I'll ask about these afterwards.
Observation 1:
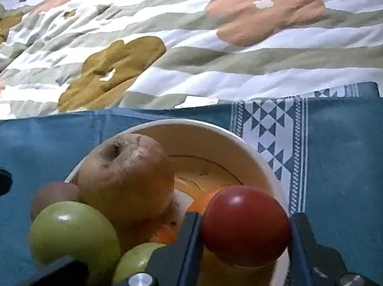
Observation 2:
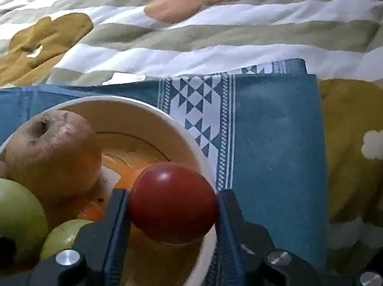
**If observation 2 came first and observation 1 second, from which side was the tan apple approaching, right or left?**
left

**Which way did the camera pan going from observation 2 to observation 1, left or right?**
left

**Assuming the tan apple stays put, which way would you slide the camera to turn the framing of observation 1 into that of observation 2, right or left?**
right

